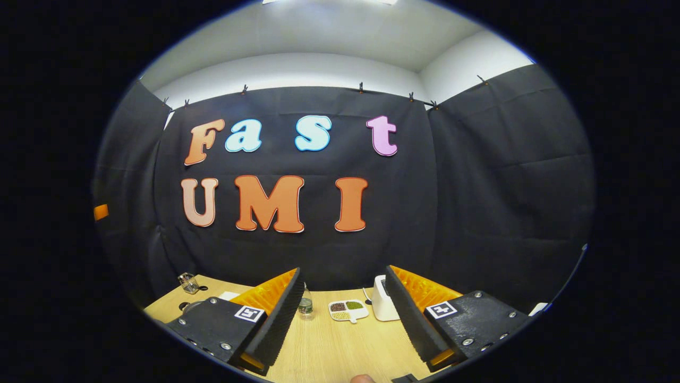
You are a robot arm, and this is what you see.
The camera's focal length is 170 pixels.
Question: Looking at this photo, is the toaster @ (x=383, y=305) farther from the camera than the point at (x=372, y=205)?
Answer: Nope

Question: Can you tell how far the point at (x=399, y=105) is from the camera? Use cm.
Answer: Somewhere near 94.3 cm.

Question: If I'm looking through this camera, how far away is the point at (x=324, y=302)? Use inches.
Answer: 25.3 in or so.

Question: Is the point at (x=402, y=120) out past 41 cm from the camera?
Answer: Yep

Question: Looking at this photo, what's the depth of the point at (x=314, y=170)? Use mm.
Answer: Roughly 844 mm from the viewpoint.

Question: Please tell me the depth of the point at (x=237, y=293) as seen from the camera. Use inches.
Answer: I'd say 23.9 in.

